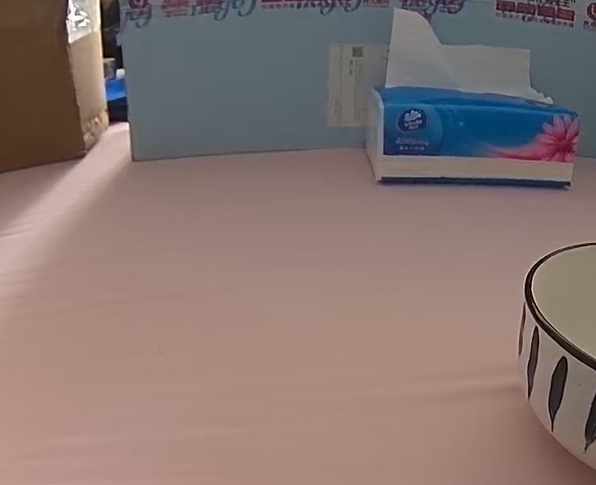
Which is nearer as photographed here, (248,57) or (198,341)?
(198,341)

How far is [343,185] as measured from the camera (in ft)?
1.458

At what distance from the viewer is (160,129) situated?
526mm

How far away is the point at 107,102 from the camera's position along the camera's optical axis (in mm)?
698

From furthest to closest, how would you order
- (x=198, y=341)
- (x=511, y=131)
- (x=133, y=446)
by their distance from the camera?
(x=511, y=131)
(x=198, y=341)
(x=133, y=446)

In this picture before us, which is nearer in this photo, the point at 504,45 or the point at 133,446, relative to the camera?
the point at 133,446

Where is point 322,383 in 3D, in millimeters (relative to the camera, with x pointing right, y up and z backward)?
(9, -54, -229)

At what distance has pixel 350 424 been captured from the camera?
0.206 metres

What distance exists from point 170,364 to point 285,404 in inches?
2.25

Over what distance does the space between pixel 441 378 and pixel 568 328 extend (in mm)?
54

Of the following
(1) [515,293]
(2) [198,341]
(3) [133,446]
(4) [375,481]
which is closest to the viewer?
(4) [375,481]

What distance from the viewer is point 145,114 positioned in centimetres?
52.0

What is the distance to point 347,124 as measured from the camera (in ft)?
1.740

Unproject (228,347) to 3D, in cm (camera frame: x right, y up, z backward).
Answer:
(-3.0, -4.4, -25.5)

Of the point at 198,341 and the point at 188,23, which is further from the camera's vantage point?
the point at 188,23

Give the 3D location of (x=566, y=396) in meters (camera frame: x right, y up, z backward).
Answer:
(0.076, -0.042, -0.157)

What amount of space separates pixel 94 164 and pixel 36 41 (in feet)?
0.448

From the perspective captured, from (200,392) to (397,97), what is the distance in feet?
0.931

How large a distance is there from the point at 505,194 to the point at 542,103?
94mm

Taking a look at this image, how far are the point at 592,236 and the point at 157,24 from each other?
0.382 m

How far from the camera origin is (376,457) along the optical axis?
19.0 cm

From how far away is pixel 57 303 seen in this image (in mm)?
302

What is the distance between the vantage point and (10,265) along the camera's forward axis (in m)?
0.352
